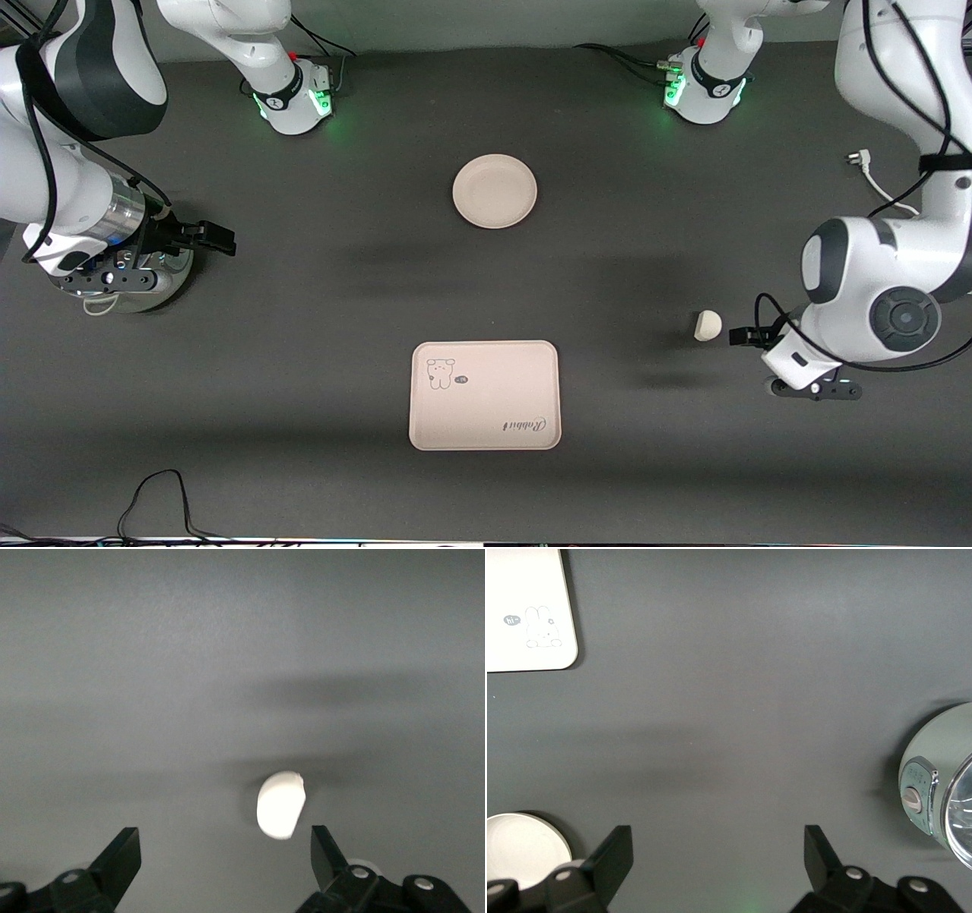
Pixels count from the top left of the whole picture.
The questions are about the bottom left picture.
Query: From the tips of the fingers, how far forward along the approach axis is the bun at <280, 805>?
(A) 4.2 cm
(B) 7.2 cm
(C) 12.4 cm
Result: (C) 12.4 cm
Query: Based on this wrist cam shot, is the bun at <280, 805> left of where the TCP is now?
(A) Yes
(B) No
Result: (B) No
